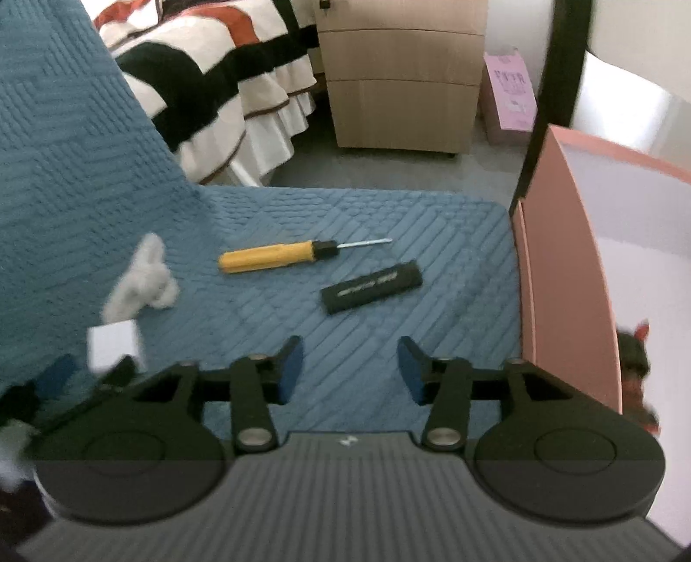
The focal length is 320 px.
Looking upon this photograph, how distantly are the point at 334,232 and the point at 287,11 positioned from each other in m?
0.634

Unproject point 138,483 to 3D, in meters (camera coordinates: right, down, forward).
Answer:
(-0.036, 0.035, 0.040)

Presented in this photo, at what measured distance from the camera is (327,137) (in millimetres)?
966

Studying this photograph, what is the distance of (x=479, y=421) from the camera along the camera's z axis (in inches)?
8.07

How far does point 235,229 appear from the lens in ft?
1.086

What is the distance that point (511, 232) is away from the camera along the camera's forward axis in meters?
0.277

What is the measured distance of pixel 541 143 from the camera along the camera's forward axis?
8.98 inches

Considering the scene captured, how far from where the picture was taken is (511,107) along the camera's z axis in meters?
0.797

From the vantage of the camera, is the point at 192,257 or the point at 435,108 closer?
the point at 192,257

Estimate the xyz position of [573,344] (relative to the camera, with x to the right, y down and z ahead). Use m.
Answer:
(0.119, 0.034, 0.138)

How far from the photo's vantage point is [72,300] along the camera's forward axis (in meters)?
0.227

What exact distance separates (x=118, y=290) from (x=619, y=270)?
0.501m

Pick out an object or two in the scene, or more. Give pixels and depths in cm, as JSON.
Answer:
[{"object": "pink box", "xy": [567, 281], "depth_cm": 15.6}]

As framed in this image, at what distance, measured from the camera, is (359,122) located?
82.3 centimetres

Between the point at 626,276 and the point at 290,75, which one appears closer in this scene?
the point at 626,276

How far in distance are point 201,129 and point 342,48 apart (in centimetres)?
45.6

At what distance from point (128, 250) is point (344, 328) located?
0.238 metres
